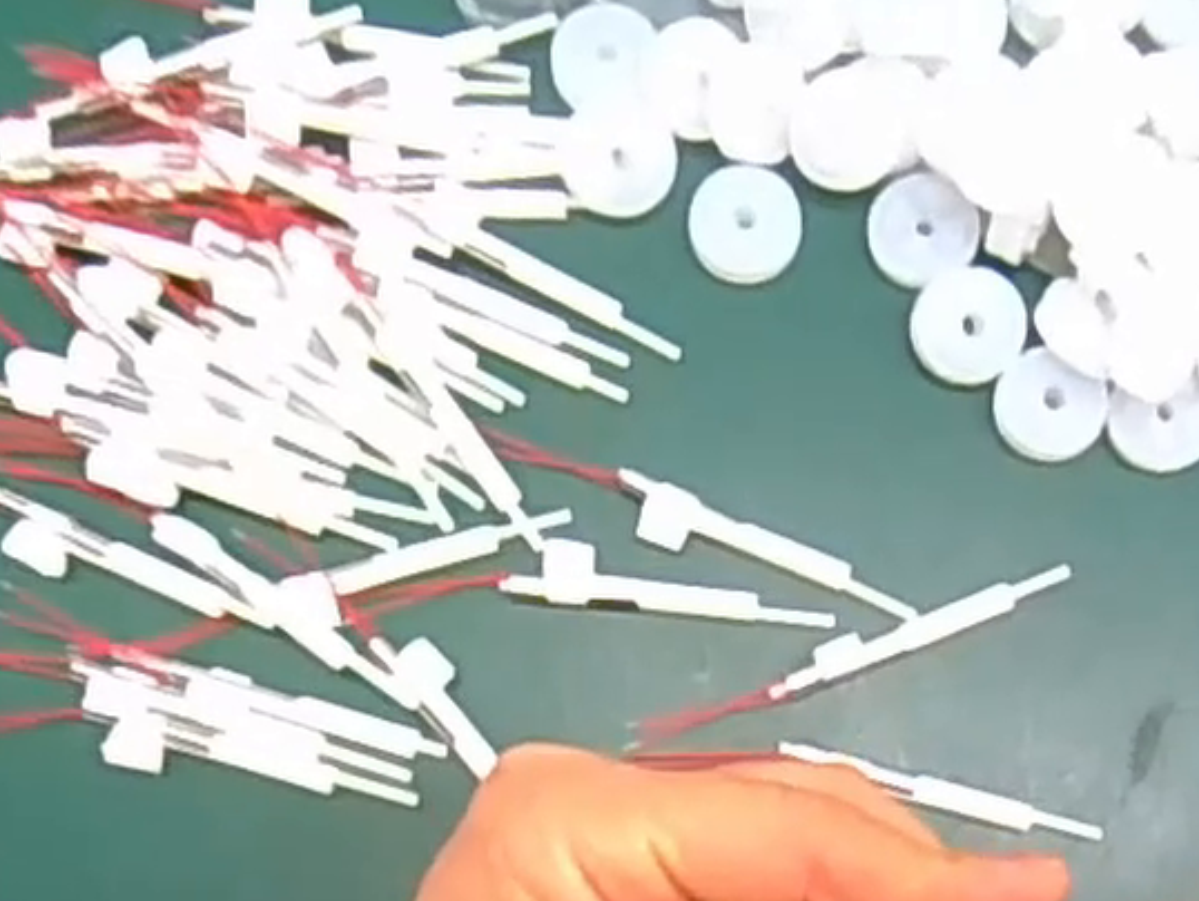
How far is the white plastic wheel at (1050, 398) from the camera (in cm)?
29.2
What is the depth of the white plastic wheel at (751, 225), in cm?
29.2
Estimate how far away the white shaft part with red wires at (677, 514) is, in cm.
28.5
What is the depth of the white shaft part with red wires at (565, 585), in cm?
28.2
